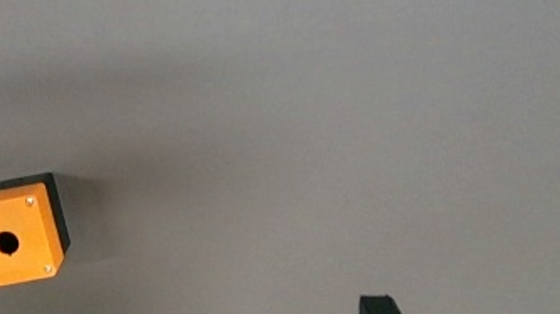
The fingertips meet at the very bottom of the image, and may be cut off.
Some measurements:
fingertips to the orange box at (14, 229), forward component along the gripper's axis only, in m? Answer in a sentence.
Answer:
To be level with the orange box at (14, 229), the gripper must still advance 0.396 meters.
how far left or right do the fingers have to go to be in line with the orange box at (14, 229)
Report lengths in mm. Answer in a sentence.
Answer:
The TCP must translate sideways to align with the orange box at (14, 229), by 158 millimeters to the left.
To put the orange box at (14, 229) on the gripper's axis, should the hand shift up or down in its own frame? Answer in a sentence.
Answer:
To aim directly at the orange box at (14, 229), the end effector must shift, in its own frame, down.
